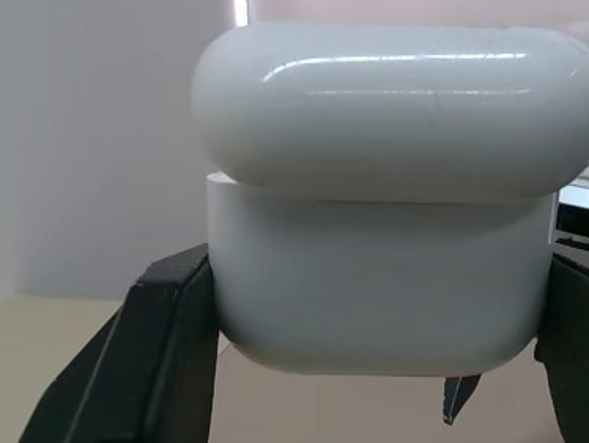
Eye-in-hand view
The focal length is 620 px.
the surface at (547, 81) → the surface at (380, 40) length	20 mm
point-to-point distance the surface at (240, 221)–the surface at (555, 57)	45 mm
depth of the surface at (451, 68)	70 mm
the surface at (240, 221) distance to camera	86 mm
the surface at (380, 40) depth value	73 mm
the surface at (555, 57) z distance from camera	70 mm
